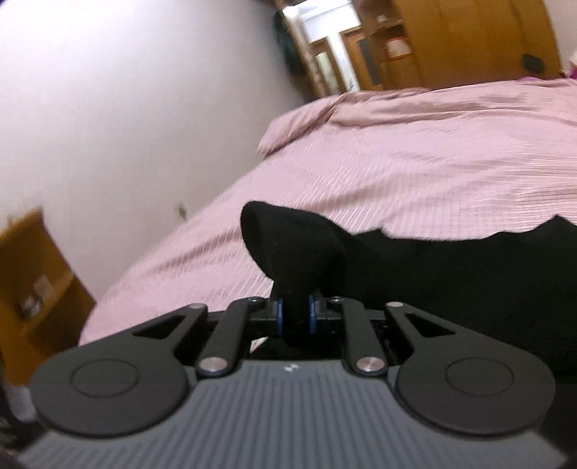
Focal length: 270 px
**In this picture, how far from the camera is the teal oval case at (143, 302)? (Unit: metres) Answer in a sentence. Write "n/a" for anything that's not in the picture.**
n/a

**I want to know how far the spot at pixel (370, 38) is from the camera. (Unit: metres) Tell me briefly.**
Estimated at 2.34 m.

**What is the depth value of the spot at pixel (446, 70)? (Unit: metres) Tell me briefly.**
Estimated at 1.91 m.

